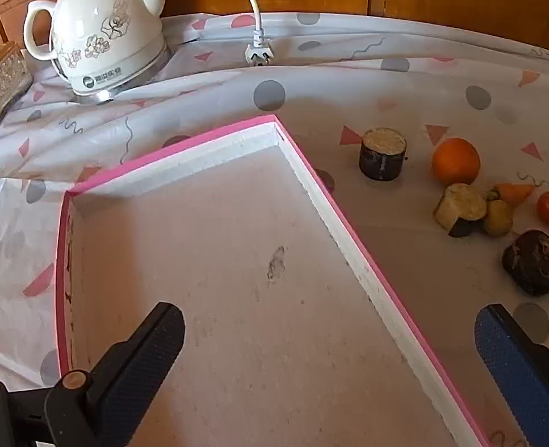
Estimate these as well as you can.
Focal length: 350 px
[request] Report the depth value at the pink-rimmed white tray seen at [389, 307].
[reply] That's 17 cm.
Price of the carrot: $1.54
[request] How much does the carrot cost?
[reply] $1.54
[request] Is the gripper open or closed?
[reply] It is open
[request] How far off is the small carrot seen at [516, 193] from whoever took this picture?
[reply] Its depth is about 22 cm.
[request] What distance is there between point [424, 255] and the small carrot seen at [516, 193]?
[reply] They're about 10 cm apart.
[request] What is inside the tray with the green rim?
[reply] The tray's rim is pink, not green, and it holds no objects, only a dark mark.
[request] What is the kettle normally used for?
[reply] Boiling water
